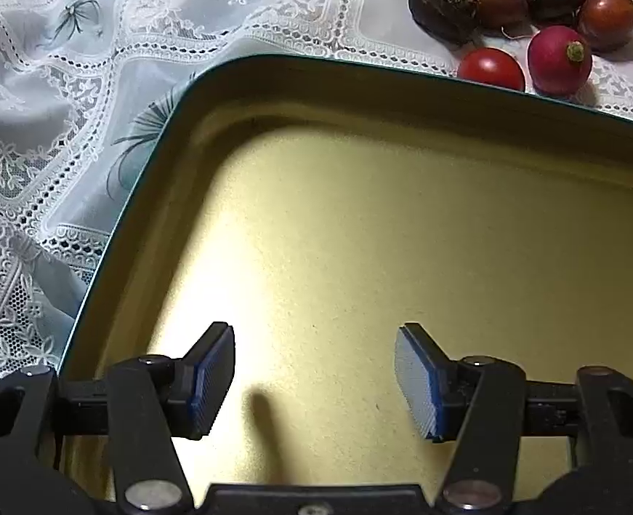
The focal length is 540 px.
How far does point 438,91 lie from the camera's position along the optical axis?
0.752 feet

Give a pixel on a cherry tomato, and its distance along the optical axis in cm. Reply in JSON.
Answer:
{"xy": [491, 70], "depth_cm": 23.6}

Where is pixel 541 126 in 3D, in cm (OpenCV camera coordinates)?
(10.5, -5.9, 23.2)

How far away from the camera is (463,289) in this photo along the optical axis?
0.698 ft

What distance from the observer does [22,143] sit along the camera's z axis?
0.236m

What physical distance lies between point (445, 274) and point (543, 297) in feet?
0.142

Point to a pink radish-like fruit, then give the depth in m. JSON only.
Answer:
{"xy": [560, 60], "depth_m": 0.238}

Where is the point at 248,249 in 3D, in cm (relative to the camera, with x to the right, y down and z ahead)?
(-2.7, -0.3, 21.8)

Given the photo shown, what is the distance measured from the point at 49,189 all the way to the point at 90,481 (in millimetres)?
143

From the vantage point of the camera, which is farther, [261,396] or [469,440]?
[261,396]

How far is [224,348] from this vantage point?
13.0 cm

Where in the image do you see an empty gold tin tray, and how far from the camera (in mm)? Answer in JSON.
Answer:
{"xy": [456, 98], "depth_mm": 230}

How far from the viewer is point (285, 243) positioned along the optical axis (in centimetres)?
22.0

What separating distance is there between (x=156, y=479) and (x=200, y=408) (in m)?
0.035

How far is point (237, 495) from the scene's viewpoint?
0.209 feet

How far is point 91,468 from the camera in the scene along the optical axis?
166 mm

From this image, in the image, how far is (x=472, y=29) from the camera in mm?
265

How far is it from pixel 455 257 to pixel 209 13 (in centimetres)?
19.3

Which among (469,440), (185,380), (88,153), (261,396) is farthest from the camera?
(88,153)

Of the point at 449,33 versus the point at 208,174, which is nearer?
the point at 208,174
